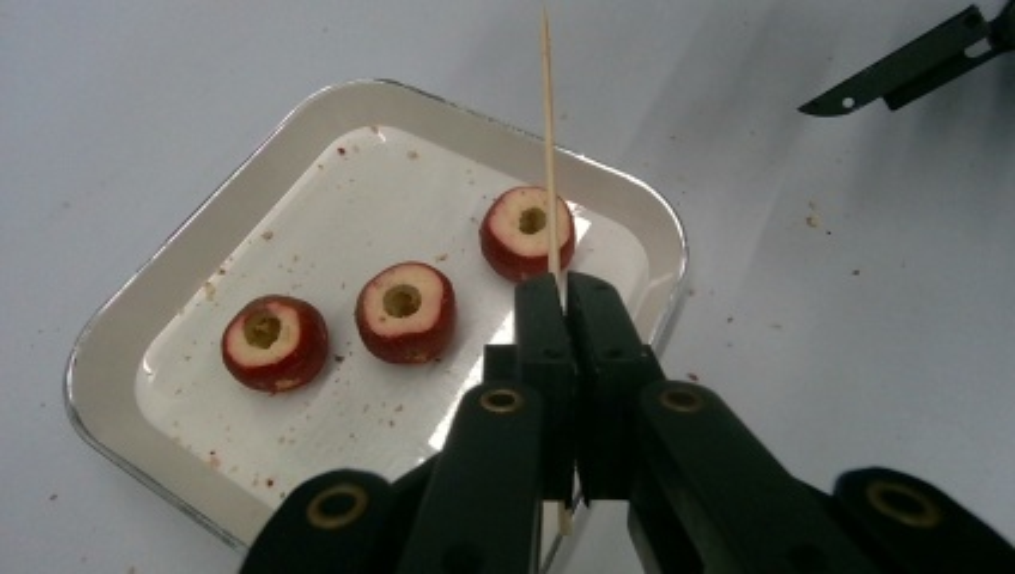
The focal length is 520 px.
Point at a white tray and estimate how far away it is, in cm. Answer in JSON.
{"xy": [360, 194], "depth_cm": 19.3}
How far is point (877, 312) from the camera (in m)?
0.17
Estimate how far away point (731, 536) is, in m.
0.05
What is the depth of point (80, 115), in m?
0.22
